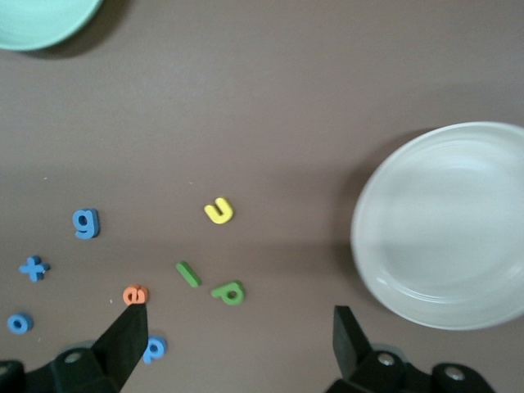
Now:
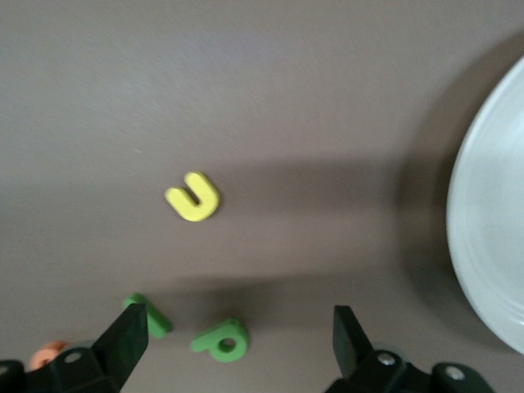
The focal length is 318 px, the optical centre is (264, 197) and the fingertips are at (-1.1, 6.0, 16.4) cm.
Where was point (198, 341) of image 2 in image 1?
[215, 290]
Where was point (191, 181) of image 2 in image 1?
[218, 202]
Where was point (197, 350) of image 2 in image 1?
[215, 295]
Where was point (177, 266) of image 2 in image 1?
[207, 247]
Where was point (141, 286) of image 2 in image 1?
[186, 257]
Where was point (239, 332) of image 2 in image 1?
[239, 288]
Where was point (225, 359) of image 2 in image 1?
[231, 302]
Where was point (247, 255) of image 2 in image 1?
[247, 244]
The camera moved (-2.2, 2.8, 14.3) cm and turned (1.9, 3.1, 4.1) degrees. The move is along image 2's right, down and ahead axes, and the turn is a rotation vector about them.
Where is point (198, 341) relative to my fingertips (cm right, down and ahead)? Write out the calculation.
Same point in image 1: (215, 290)
Lens distortion: small
Corrected for the turn = (215, 290) rotated by (-1.9, -3.1, -4.1) degrees = (204, 306)
Shift in y = 306 - 341 = -35 px
Pixels from centre = 306 - 197 = 109 px
Depth = (focal length * move down - pixels from centre * move ahead) / shift = (318 * 2.8 - 109 * 14.3) / (-35) = (890.4 - 1558.7) / (-35) = -668.3 / (-35) = 19.1 cm
Right of the camera = (x - centre x) * depth / focal length = (198 - 264) * 19.1 / 318 = -4.0 cm
Down from the camera = (y - centre y) * depth / focal length = (341 - 197) * 19.1 / 318 = 8.6 cm
From the fingertips = (right, down, depth) - fingertips = (-4.0, 8.6, 19.1) - (-1.1, 6.0, 16.4) = (-2.9, 2.6, 2.7) cm
Would the fingertips close on that exact spot? no
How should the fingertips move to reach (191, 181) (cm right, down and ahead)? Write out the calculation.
Same point in image 1: (218, 202)
Lens distortion: small
Corrected for the turn = (218, 202) rotated by (-1.9, -3.1, -4.1) degrees = (201, 217)
Shift in y = 217 - 181 = 36 px
Pixels from centre = 217 - 197 = 20 px
Depth = (focal length * move down - pixels from centre * move ahead) / shift = (318 * 2.8 - 20 * 14.3) / 36 = (890.4 - 286) / 36 = 604.4 / 36 = 16.8 cm
Right of the camera = (x - centre x) * depth / focal length = (191 - 264) * 16.8 / 318 = -3.9 cm
Down from the camera = (y - centre y) * depth / focal length = (181 - 197) * 16.8 / 318 = -0.8 cm
From the fingertips = (right, down, depth) - fingertips = (-3.9, -0.8, 16.8) - (-1.1, 6.0, 16.4) = (-2.8, -6.8, 0.4) cm
Would the fingertips close on that exact spot? no
